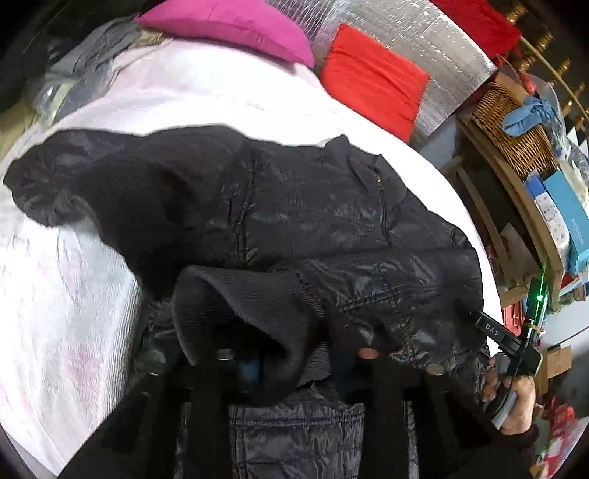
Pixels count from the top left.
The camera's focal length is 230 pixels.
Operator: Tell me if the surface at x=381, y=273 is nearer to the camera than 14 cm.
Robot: no
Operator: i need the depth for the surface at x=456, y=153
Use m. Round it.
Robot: approx. 0.89 m
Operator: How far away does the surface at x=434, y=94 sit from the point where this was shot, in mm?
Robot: approx. 655 mm
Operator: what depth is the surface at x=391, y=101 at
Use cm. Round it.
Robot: approx. 61 cm
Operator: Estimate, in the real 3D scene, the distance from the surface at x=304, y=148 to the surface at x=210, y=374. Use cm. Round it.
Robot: approx. 31 cm
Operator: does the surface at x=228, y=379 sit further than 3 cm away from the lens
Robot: yes
